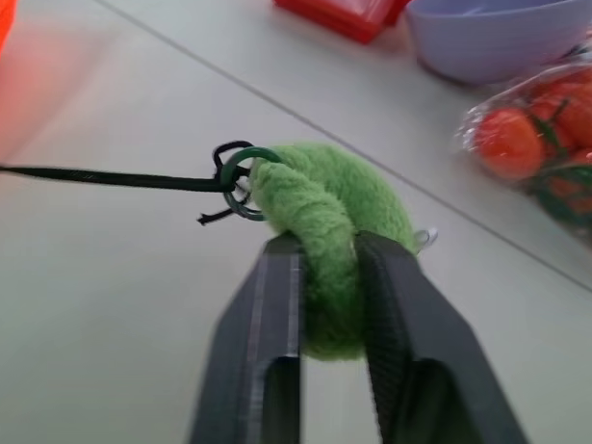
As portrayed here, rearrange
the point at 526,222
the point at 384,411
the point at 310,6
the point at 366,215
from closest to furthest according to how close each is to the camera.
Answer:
the point at 384,411, the point at 366,215, the point at 526,222, the point at 310,6

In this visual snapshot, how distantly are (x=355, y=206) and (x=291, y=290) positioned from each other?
0.05 m

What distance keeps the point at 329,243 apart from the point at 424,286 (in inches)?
0.87

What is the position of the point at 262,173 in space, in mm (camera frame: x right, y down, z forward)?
(-9, -12, 97)

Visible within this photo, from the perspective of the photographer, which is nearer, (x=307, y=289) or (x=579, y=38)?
(x=307, y=289)

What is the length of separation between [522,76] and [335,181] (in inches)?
10.37

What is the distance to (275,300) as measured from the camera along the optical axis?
6.5 cm

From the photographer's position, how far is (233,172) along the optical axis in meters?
0.11

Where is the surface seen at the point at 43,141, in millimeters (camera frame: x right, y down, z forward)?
(-140, -45, 207)

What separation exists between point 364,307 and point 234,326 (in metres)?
0.03

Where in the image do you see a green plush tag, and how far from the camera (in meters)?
(321, 207), 0.089 meters

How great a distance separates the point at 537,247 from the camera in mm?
225

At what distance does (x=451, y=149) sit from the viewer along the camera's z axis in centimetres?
26.7

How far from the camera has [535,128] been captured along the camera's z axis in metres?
0.24

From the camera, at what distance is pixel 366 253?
78mm

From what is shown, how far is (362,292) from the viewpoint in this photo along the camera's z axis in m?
0.08

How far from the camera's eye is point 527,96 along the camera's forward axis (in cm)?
24.8

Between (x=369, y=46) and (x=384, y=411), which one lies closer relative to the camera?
(x=384, y=411)
